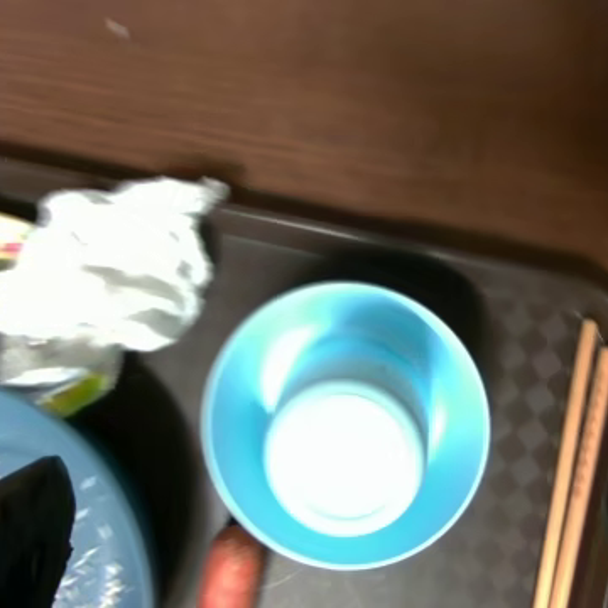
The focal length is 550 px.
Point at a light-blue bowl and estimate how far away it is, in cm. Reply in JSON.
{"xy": [328, 321], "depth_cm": 24.7}
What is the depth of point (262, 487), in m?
0.246
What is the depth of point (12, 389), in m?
0.248
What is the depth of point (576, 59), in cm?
27.7
